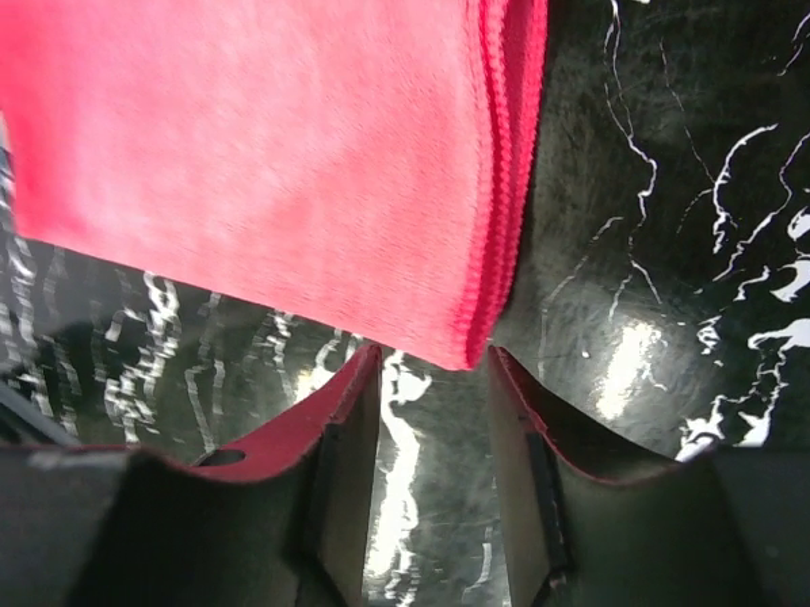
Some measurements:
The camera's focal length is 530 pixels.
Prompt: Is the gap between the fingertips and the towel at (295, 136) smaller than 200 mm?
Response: yes

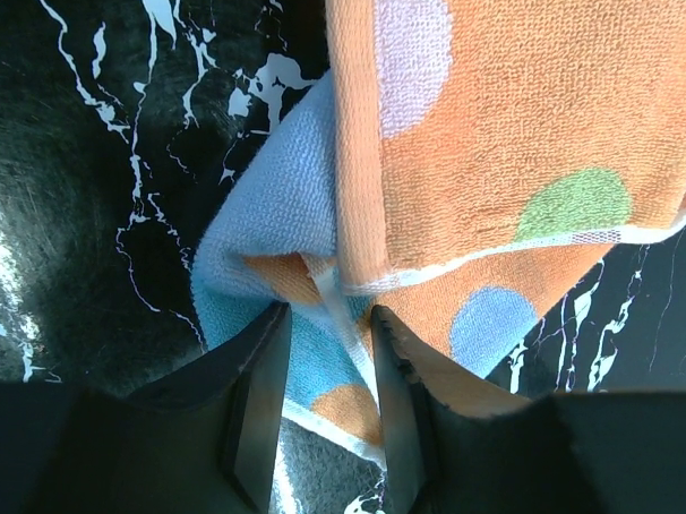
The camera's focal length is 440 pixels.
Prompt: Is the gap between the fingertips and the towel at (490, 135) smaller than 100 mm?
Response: yes

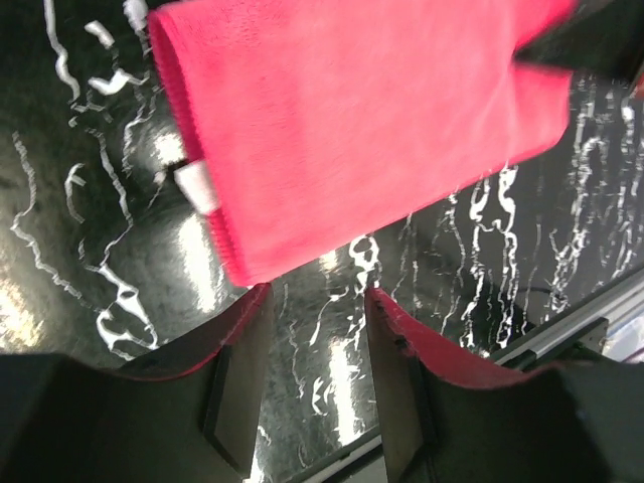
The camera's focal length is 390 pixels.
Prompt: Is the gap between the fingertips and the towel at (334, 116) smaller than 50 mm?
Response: no

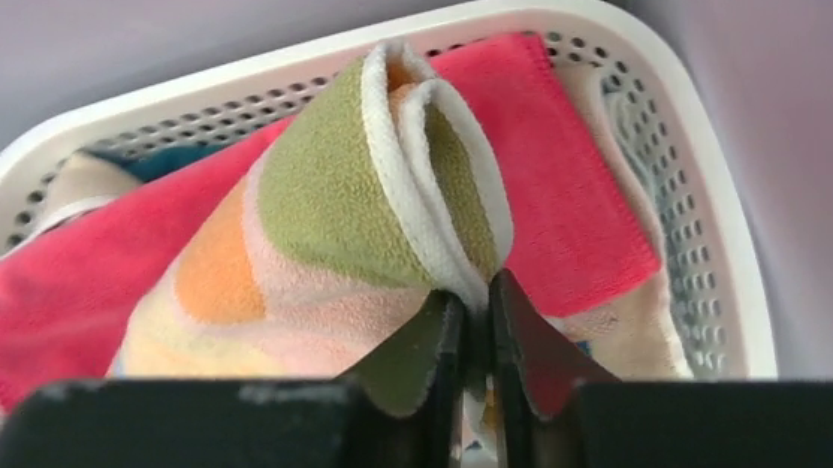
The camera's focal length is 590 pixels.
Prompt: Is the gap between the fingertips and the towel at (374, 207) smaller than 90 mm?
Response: yes

